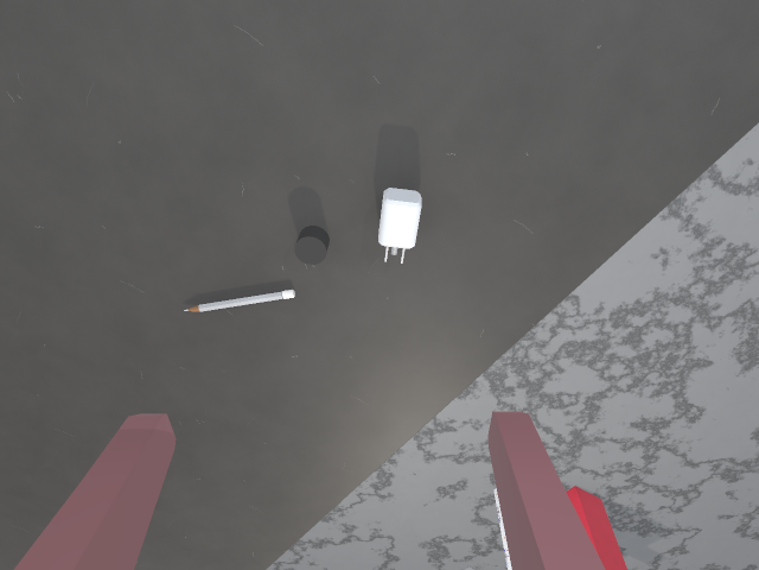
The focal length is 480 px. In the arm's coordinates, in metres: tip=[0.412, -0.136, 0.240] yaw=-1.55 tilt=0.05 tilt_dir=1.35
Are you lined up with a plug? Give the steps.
Plug: at (399, 220)
Where the gripper would land: (381, 107)
Offset right in the image: about 0.014 m
Offset up in the image: about -0.072 m
Image right, in the arm's axes = (cos(yaw), sin(yaw)) = (cos(-1.55), sin(-1.55)) = (0.021, -1.000)
Image up, in the arm's axes = (-sin(yaw), cos(yaw)) = (1.000, 0.021)
Move = offset right * image right + offset up * image up = 0.014 * (0.021, -1.000) + (-0.072) * (1.000, 0.021) = (-0.072, -0.016) m
Target = tip + move = (0.412, -0.136) + (-0.072, -0.016) = (0.340, -0.152) m
Length of the move = sqrt((-0.072)^2 + (-0.016)^2) = 0.074 m
Lined up (within 0.02 m)? 0.074 >= 0.02, so no
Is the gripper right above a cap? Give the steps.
Cap: at (312, 245)
Where the gripper would land: (381, 107)
Offset right in the image: about -0.052 m
Offset up in the image: about -0.099 m
Image right, in the arm's axes = (cos(yaw), sin(yaw)) = (cos(-1.55), sin(-1.55)) = (0.021, -1.000)
Image up, in the arm's axes = (-sin(yaw), cos(yaw)) = (1.000, 0.021)
Move = offset right * image right + offset up * image up = -0.052 * (0.021, -1.000) + (-0.099) * (1.000, 0.021) = (-0.100, 0.050) m
Target = tip + move = (0.412, -0.136) + (-0.100, 0.050) = (0.312, -0.086) m
Length of the move = sqrt((-0.100)^2 + 0.050^2) = 0.112 m
Lined up (within 0.02 m)? 0.112 >= 0.02, so no
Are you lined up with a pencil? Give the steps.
Pencil: at (243, 301)
Where the gripper would land: (381, 107)
Offset right in the image: about -0.119 m
Offset up in the image: about -0.163 m
Image right, in the arm's axes = (cos(yaw), sin(yaw)) = (cos(-1.55), sin(-1.55)) = (0.021, -1.000)
Image up, in the arm's axes = (-sin(yaw), cos(yaw)) = (1.000, 0.021)
Move = offset right * image right + offset up * image up = -0.119 * (0.021, -1.000) + (-0.163) * (1.000, 0.021) = (-0.165, 0.116) m
Target = tip + move = (0.412, -0.136) + (-0.165, 0.116) = (0.247, -0.020) m
Length of the move = sqrt((-0.165)^2 + 0.116^2) = 0.202 m
Lined up (within 0.02 m)? 0.202 >= 0.02, so no
